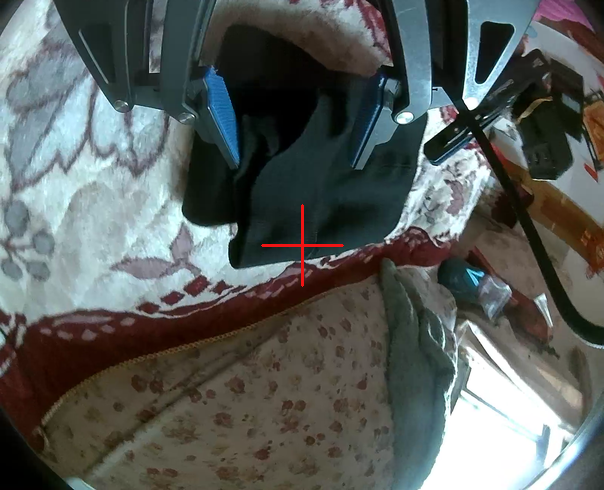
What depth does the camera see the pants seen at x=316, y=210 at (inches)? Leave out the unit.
6.0
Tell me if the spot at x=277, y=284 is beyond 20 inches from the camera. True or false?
false
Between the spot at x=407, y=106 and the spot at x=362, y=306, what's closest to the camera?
spot at x=407, y=106
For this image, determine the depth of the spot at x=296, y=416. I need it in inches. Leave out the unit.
11.6
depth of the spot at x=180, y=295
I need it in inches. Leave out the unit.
8.1
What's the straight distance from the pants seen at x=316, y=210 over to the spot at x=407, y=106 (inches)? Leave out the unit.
3.7
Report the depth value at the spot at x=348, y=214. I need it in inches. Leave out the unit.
7.0
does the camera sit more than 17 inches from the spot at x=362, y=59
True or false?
false
